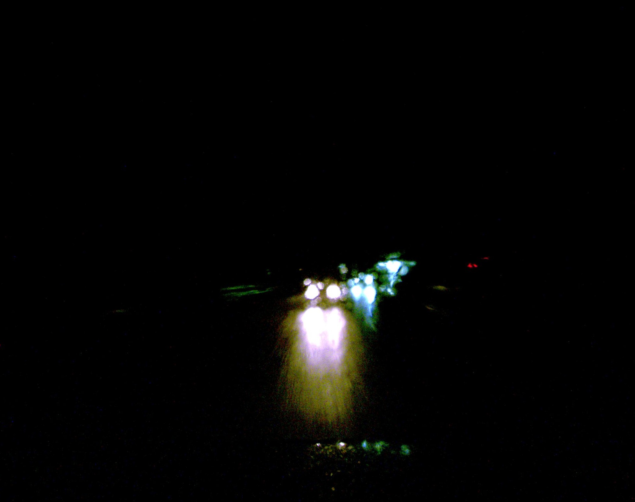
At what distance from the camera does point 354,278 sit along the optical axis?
207 ft

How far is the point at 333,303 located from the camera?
1796cm

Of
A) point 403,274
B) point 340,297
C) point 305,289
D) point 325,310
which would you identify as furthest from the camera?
point 403,274

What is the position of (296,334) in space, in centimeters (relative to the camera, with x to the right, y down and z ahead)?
(-60, 242, 893)

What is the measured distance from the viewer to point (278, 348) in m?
7.40

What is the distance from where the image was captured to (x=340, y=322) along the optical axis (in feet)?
36.6

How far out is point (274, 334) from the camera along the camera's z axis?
905 centimetres

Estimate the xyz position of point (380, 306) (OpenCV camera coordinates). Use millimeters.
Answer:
(3078, 2735, 15690)

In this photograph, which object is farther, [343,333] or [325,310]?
[325,310]

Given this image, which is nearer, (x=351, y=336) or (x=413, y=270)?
(x=351, y=336)

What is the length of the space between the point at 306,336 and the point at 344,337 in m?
1.03

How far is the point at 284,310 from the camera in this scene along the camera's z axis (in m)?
15.2

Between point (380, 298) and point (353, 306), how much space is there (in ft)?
16.1

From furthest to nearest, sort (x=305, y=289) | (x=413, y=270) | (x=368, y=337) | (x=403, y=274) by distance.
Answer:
(x=413, y=270) → (x=403, y=274) → (x=305, y=289) → (x=368, y=337)

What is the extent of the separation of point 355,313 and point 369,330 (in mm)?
3875

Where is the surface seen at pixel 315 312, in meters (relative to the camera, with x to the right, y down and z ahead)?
(-0.08, 2.75, 14.13)

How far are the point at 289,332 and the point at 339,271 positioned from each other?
6677cm

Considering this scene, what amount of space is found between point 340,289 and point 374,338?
1033 cm

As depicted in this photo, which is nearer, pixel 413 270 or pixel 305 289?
pixel 305 289

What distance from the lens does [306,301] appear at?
63.7ft

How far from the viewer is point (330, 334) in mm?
8765

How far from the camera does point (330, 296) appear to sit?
18108 millimetres

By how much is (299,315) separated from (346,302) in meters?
5.78
